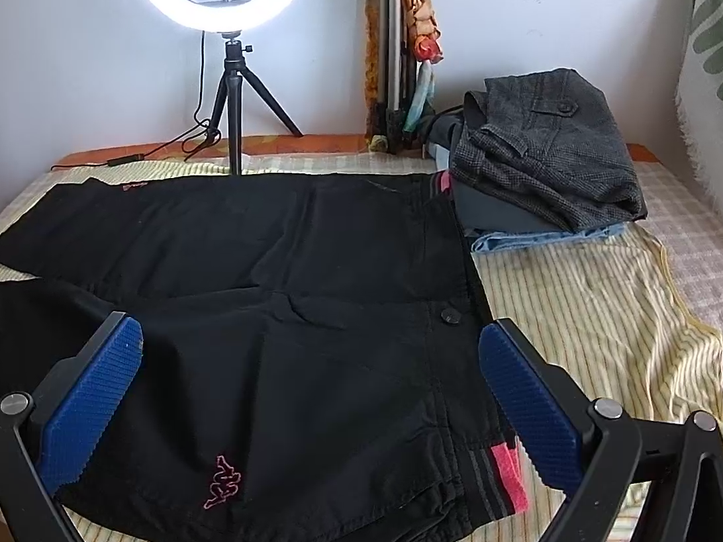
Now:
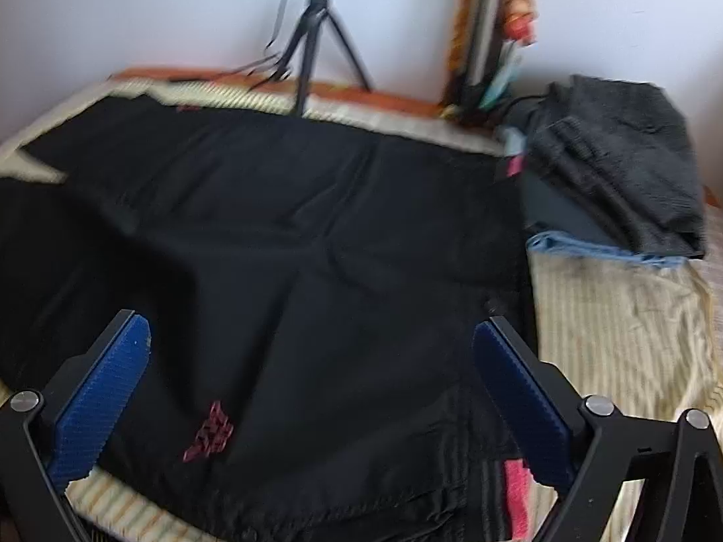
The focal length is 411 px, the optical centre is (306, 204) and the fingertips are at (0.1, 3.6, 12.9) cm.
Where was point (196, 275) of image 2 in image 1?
[176, 348]
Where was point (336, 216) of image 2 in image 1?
[290, 265]
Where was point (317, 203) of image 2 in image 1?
[270, 256]
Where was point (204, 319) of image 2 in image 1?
[192, 385]
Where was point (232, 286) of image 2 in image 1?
[210, 350]
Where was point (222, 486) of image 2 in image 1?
[245, 524]
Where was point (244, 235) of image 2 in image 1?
[211, 300]
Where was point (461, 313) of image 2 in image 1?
[419, 326]
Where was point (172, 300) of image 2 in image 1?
[160, 375]
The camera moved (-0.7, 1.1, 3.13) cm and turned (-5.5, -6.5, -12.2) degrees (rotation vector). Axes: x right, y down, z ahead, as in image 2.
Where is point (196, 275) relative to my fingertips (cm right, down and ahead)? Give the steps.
Same point in image 1: (176, 348)
Lens distortion: too large to triangulate
Depth by eye ≈ 27.7 cm
Right of the camera ≈ -7.6 cm
Down from the camera ≈ 5.0 cm
Offset = (right, down, depth) - fingertips = (-7.6, 5.0, 27.7) - (0.1, 3.6, 12.9) = (-7.7, 1.4, 14.8) cm
Would closing now pinch that exact spot? no
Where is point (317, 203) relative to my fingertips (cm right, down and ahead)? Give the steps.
Same point in image 1: (270, 256)
Lens distortion: too large to triangulate
Depth by eye ≈ 37.9 cm
Right of the camera = (x - centre x) · depth / focal length = (317 - 306) · 37.9 / 411 = 1.0 cm
Down from the camera = (y - centre y) · depth / focal length = (203 - 204) · 37.9 / 411 = -0.1 cm
Offset = (right, down, depth) - fingertips = (1.0, -0.1, 37.9) - (0.1, 3.6, 12.9) = (0.9, -3.7, 25.0) cm
Would closing now pinch that exact spot? no
